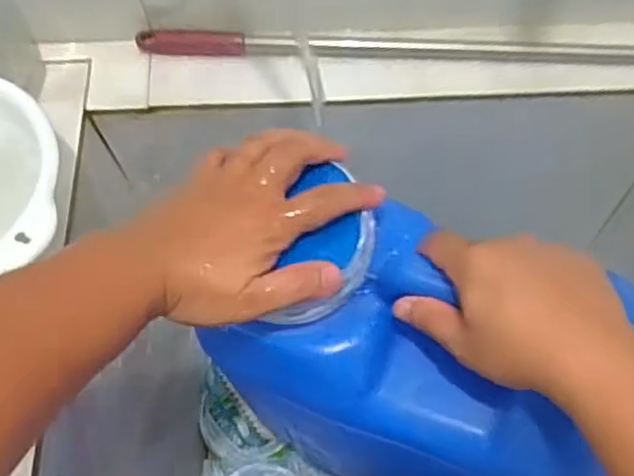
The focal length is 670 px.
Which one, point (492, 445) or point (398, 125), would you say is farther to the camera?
point (398, 125)

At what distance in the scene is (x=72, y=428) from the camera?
1.771 ft

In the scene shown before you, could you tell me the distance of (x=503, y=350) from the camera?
0.354m

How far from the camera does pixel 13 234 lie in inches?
18.98

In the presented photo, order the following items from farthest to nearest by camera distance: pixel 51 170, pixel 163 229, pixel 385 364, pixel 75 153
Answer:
pixel 75 153
pixel 51 170
pixel 385 364
pixel 163 229

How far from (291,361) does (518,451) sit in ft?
0.554

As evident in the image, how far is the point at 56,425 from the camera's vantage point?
519 mm

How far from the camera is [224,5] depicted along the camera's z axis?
0.644 metres

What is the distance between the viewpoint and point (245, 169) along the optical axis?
0.444 meters

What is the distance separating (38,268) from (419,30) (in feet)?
1.454

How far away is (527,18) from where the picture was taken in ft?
2.146

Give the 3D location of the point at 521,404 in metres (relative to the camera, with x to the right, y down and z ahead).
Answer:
(0.127, 0.103, 0.404)

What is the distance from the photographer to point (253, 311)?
1.313ft

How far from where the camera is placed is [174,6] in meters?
0.643

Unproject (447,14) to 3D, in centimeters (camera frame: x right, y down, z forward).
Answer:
(12.5, -21.1, 64.8)

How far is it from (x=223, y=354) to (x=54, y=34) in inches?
15.71

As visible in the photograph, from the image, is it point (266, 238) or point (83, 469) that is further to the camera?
point (83, 469)

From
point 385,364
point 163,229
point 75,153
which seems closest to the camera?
point 163,229

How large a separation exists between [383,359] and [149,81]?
0.372 metres

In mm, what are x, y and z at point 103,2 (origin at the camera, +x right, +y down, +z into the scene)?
(-211, -232, 701)

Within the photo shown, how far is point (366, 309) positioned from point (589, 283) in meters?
0.153

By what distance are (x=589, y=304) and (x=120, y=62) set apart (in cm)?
50.6

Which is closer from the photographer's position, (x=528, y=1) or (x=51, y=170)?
(x=51, y=170)
